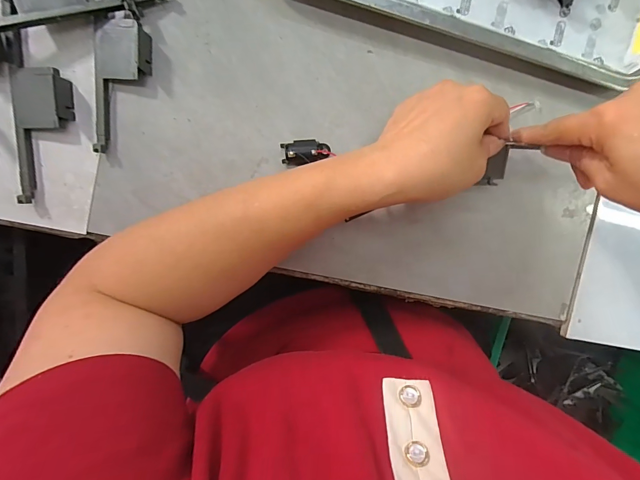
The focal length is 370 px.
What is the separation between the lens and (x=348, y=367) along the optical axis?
235 millimetres

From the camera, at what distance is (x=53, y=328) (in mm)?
206

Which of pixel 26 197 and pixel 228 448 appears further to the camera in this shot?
pixel 26 197

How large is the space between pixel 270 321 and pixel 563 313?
0.272m

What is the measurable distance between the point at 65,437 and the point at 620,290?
16.37 inches

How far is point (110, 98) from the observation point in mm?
279

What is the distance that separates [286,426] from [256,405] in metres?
0.022

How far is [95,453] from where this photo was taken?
15.6cm

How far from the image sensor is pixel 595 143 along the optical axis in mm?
205

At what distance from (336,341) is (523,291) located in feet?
0.558

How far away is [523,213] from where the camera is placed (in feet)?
0.999

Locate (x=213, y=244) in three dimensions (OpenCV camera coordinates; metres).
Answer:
(-0.062, 0.003, 0.225)

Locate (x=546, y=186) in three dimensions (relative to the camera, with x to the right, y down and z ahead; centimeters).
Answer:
(19.6, -4.6, 30.3)

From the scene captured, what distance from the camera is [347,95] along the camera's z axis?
11.40 inches

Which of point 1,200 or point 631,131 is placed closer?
point 631,131

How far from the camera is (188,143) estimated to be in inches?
11.19

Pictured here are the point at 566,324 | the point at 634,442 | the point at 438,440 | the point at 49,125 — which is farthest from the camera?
the point at 634,442

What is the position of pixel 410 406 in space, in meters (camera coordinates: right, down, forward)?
(0.056, 0.101, 0.221)

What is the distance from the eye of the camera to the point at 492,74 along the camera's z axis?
295mm

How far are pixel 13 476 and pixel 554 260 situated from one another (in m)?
0.367

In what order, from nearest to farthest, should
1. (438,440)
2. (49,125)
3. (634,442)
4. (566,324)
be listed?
(438,440) → (49,125) → (566,324) → (634,442)

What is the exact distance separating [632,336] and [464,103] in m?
0.291

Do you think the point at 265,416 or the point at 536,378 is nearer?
the point at 265,416
